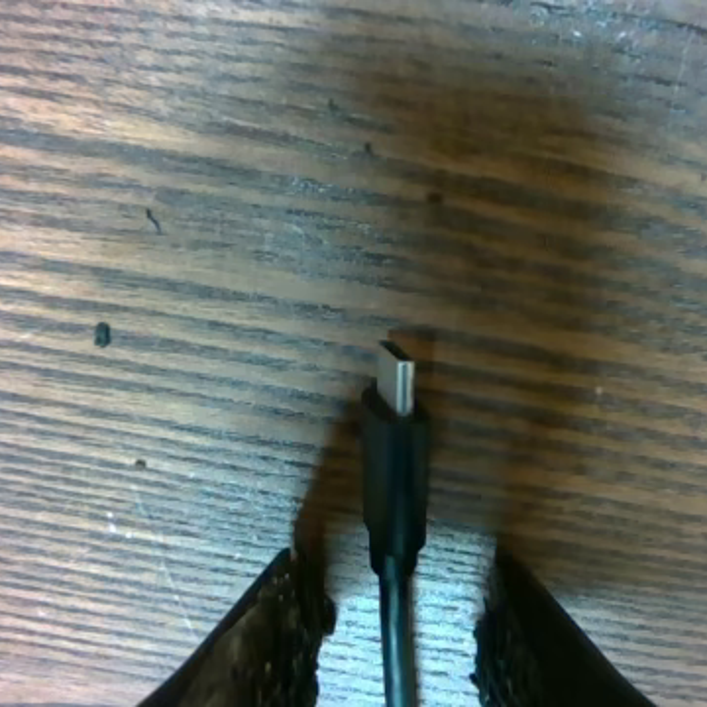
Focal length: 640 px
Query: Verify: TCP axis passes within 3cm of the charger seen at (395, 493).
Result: yes
